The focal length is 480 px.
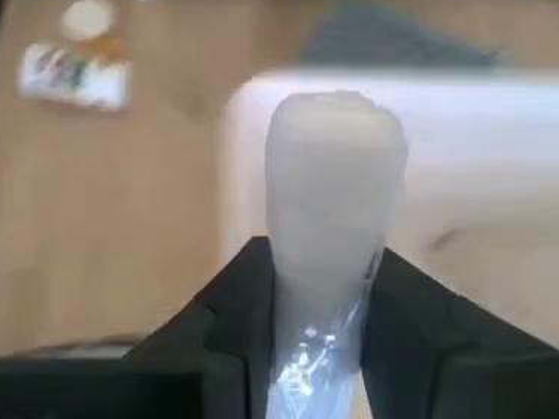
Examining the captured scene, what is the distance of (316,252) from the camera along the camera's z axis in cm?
8.9

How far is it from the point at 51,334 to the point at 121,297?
0.061m

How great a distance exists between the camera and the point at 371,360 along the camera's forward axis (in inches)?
2.82

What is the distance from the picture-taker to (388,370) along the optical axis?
0.215ft

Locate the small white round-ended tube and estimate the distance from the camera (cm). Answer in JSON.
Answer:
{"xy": [331, 202], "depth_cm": 8.6}

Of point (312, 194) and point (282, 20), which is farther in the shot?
point (282, 20)

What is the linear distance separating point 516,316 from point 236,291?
39.4 centimetres

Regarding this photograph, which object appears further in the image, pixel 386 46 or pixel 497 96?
pixel 386 46

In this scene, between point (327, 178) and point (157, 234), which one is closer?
point (327, 178)

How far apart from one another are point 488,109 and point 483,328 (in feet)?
0.830

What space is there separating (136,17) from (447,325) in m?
0.554

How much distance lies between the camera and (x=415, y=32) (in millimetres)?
564

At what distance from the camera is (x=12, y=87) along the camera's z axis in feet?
1.543

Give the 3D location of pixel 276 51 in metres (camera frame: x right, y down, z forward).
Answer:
(-0.004, -0.180, 0.538)

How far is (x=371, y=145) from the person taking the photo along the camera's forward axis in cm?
8.2

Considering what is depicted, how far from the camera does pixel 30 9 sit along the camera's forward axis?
51.5 centimetres

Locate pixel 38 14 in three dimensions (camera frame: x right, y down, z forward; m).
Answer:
(-0.275, -0.222, 0.513)

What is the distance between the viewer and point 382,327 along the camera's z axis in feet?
0.225
